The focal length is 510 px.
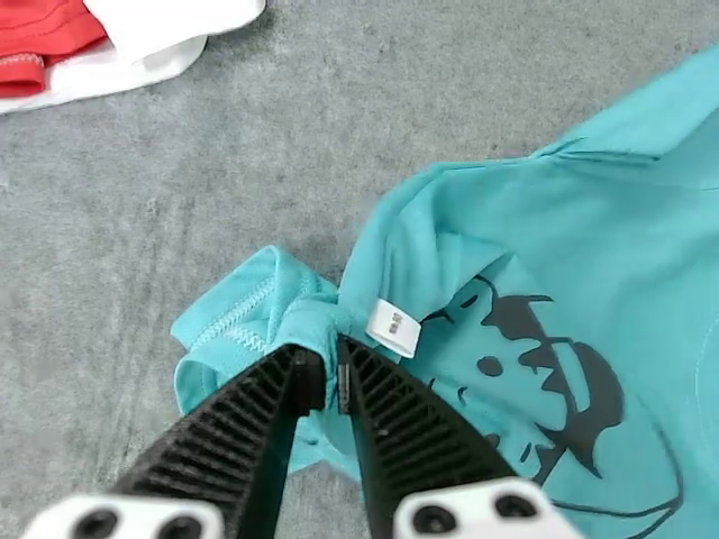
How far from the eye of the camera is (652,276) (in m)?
0.247

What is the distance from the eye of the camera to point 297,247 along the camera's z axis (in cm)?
27.8

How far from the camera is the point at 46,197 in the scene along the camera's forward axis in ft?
0.905

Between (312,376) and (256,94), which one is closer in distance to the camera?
(312,376)

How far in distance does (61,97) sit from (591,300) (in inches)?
11.85

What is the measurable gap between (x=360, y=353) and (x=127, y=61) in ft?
0.767

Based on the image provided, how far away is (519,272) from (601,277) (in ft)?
0.133

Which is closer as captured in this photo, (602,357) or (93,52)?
(602,357)

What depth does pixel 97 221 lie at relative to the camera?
273 millimetres

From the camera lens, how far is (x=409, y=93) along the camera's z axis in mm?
300

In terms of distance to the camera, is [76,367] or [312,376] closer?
[312,376]

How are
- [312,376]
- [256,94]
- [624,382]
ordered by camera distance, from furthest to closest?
[256,94] > [624,382] > [312,376]

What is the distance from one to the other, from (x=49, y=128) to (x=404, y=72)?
0.666 ft

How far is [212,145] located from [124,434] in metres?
0.156

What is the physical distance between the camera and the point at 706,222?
24.8 centimetres

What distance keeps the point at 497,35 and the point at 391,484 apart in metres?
0.302

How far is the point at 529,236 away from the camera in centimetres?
24.2

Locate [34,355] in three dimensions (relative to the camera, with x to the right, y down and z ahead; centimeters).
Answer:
(-15.9, 4.5, 25.9)

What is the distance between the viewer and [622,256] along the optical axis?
24.9 cm

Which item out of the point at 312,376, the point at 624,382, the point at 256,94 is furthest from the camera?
the point at 256,94

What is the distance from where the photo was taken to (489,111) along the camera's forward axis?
0.303m

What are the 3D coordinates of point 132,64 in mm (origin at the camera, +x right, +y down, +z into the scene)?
(-122, -114, 289)

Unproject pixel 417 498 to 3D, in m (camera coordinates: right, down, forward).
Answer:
(0.010, 0.035, 0.076)
